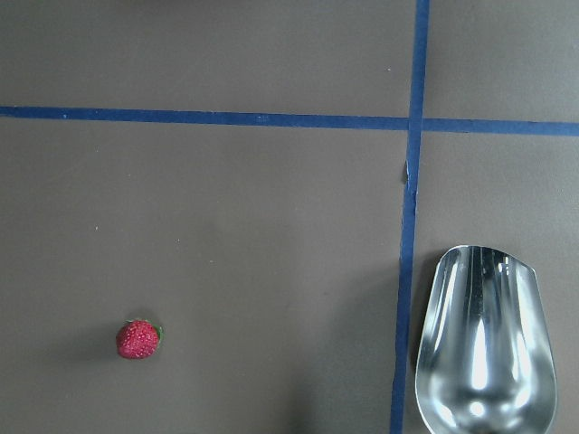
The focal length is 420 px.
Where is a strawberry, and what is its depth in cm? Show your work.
Position in the image: (139, 338)
Endpoints: (118, 331), (155, 348)
Size in pixels = √((155 - 118)² + (348 - 331)²) = 41 px
Actual size ≈ 3.2 cm
Distance from the camera = focal length × actual size / size in pixels = 420 × 3.2 / 41 = 32.8 cm
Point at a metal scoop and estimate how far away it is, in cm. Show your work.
Position in the image: (485, 371)
Endpoints: (422, 339), (548, 339)
Size in pixels = 548 - 422 = 126 px
Actual size ≈ 9.1 cm
Distance from the camera = focal length × actual size / size in pixels = 420 × 9.1 / 126 = 30.3 cm
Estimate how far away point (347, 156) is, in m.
0.332
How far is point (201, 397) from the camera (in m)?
0.351
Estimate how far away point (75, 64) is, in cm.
34.7
